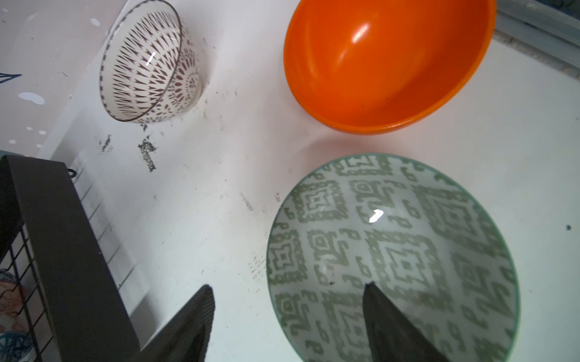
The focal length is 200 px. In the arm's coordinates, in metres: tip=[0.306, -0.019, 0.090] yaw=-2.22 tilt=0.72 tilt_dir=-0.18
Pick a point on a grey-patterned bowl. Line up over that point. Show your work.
Grey-patterned bowl: pixel (377, 219)
Where the gripper would land: (317, 263)
Error right in the picture ≈ 0.043 m
Error up in the picture ≈ 0.030 m
Picture right, in the arm's axes = (cos(yaw), sin(yaw)) = (cos(-2.22), sin(-2.22)) = (-0.605, -0.797)
Picture up, in the arm's axes = (-sin(yaw), cos(yaw)) = (0.797, -0.605)
Move = error right · picture right + error up · picture up = 0.043 · (-0.605, -0.797) + 0.030 · (0.797, -0.605) = (-0.002, -0.052) m
Goal = tip + move = (0.306, -0.019) + (-0.002, -0.052) = (0.304, -0.071) m
Distance to move = √((-0.002)² + (-0.052)²) = 0.052 m
Lined up before the move (within 0.02 m)? 0.052 ≥ 0.02, so no
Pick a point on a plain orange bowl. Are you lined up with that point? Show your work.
Plain orange bowl: pixel (379, 59)
Where the gripper would land: (317, 263)
Error right in the picture ≈ 0.052 m
Error up in the picture ≈ 0.138 m
Picture right, in the arm's axes = (cos(yaw), sin(yaw)) = (cos(-2.22), sin(-2.22)) = (-0.605, -0.797)
Picture up, in the arm's axes = (-sin(yaw), cos(yaw)) = (0.797, -0.605)
Move = error right · picture right + error up · picture up = 0.052 · (-0.605, -0.797) + 0.138 · (0.797, -0.605) = (0.079, -0.125) m
Goal = tip + move = (0.306, -0.019) + (0.079, -0.125) = (0.385, -0.144) m
Distance to move = √(0.079² + (-0.125)²) = 0.148 m
Lined up (within 0.02 m)? 0.148 ≥ 0.02, so no
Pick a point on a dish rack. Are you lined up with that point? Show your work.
Dish rack: pixel (71, 312)
Where the gripper would land: (317, 263)
Error right in the picture ≈ -0.209 m
Error up in the picture ≈ -0.043 m
Picture right, in the arm's axes = (cos(yaw), sin(yaw)) = (cos(-2.22), sin(-2.22)) = (-0.605, -0.797)
Picture up, in the arm's axes = (-sin(yaw), cos(yaw)) = (0.797, -0.605)
Move = error right · picture right + error up · picture up = -0.209 · (-0.605, -0.797) + (-0.043) · (0.797, -0.605) = (0.092, 0.193) m
Goal = tip + move = (0.306, -0.019) + (0.092, 0.193) = (0.398, 0.174) m
Distance to move = √(0.092² + 0.193²) = 0.214 m
Lined up (within 0.02 m)? 0.214 ≥ 0.02, so no
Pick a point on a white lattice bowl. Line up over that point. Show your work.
White lattice bowl: pixel (149, 83)
Where the gripper would land: (317, 263)
Error right in the picture ≈ -0.195 m
Error up in the picture ≈ 0.177 m
Picture right, in the arm's axes = (cos(yaw), sin(yaw)) = (cos(-2.22), sin(-2.22)) = (-0.605, -0.797)
Picture up, in the arm's axes = (-sin(yaw), cos(yaw)) = (0.797, -0.605)
Move = error right · picture right + error up · picture up = -0.195 · (-0.605, -0.797) + 0.177 · (0.797, -0.605) = (0.259, 0.048) m
Goal = tip + move = (0.306, -0.019) + (0.259, 0.048) = (0.565, 0.029) m
Distance to move = √(0.259² + 0.048²) = 0.263 m
Lined up before the move (within 0.02 m)? 0.263 ≥ 0.02, so no
